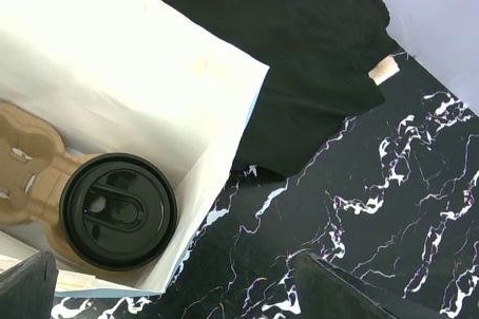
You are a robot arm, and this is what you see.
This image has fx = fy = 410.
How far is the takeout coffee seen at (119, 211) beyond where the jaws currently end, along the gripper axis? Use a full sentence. The along-axis distance from the fingertips to the takeout coffee seen at (119, 211) works out to 4.4 in.
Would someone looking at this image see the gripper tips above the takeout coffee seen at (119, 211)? No.
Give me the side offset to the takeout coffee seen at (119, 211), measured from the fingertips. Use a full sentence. The sideways correction needed to align the end effector with the takeout coffee seen at (119, 211) is 1.6 in left.
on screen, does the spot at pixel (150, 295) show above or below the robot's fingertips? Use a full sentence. In the 2D image, the spot at pixel (150, 295) is below the robot's fingertips.
